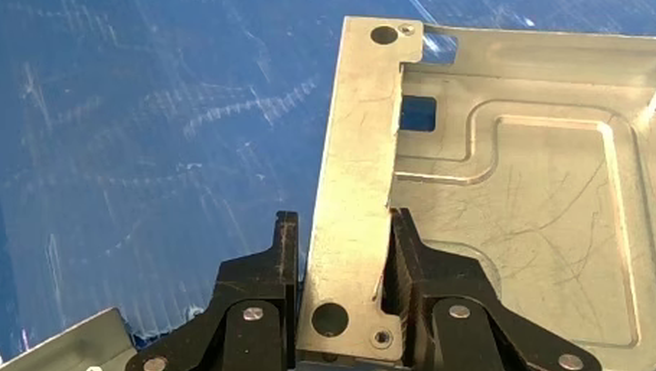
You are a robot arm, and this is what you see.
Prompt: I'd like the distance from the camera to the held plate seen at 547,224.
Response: Approx. 18.9 centimetres

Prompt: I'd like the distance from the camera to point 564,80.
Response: Approx. 21.2 centimetres

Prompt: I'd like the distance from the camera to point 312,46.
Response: Approx. 23.6 centimetres

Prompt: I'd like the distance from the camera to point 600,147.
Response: Approx. 20.4 centimetres

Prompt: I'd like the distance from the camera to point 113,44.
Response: Approx. 23.4 centimetres

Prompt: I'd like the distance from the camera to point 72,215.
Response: Approx. 18.0 centimetres

